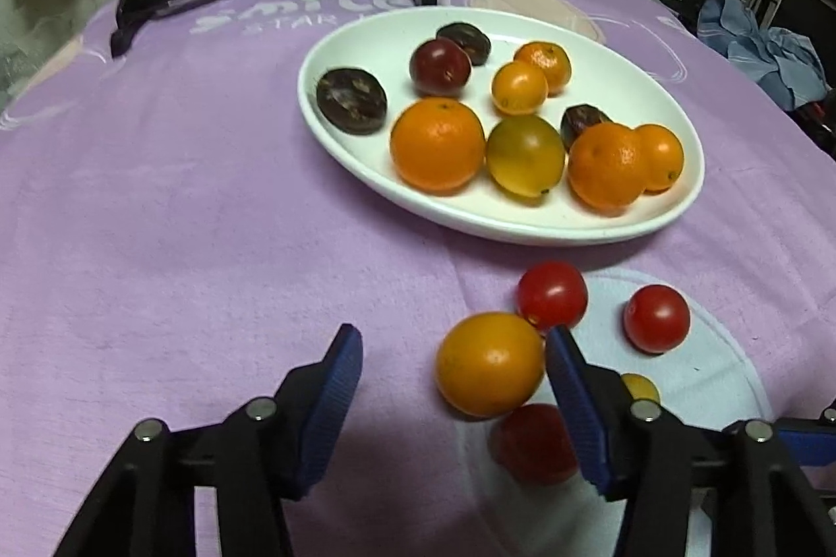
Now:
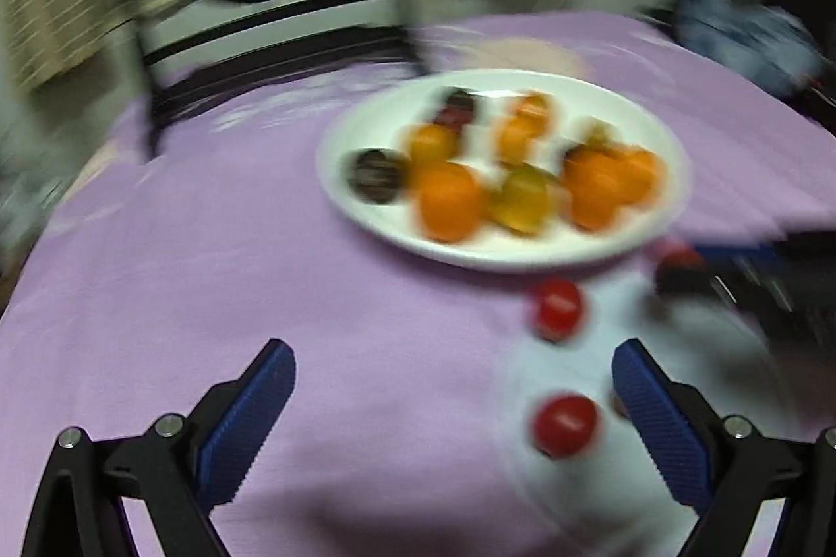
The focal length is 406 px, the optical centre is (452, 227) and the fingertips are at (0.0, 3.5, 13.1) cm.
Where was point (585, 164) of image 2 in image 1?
[596, 130]
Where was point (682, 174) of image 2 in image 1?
[695, 164]
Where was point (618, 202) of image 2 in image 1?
[628, 178]
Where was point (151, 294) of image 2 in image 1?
[83, 208]
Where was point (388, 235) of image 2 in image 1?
[360, 172]
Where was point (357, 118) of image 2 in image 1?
[348, 35]
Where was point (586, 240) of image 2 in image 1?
[586, 216]
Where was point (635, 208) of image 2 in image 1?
[645, 190]
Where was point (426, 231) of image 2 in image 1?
[405, 174]
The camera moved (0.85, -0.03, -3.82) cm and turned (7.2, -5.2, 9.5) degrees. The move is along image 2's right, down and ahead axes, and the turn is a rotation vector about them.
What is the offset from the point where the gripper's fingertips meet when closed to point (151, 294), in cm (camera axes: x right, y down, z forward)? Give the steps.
In image 1: (83, 208)
Lens distortion: too large to triangulate
Depth ≈ 21.2 cm
Right of the camera ≈ -19.9 cm
Down from the camera ≈ 4.5 cm
From the fingertips = (right, down, depth) - fingertips = (-19.9, 4.5, 21.2) - (0.0, 3.5, 13.1) = (-19.9, 1.0, 8.1) cm
If I closed now, would that point be between the fingertips? no
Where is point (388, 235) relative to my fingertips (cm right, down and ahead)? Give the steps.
In image 1: (360, 172)
Lens distortion: small
With the camera's turn undone = (360, 172) rotated by (-7.2, 5.2, -9.5) degrees = (395, 236)
Disparity in x = 395 - 388 = 7 px, too small to triangulate
Depth ≈ 20.5 cm
Right of the camera = (x - centre x) · depth / focal length = (388 - 452) · 20.5 / 406 = -3.2 cm
Down from the camera = (y - centre y) · depth / focal length = (235 - 227) · 20.5 / 406 = 0.4 cm
From the fingertips = (right, down, depth) - fingertips = (-3.2, 0.4, 20.5) - (0.0, 3.5, 13.1) = (-3.2, -3.1, 7.4) cm
If I closed now, would that point be between the fingertips? no
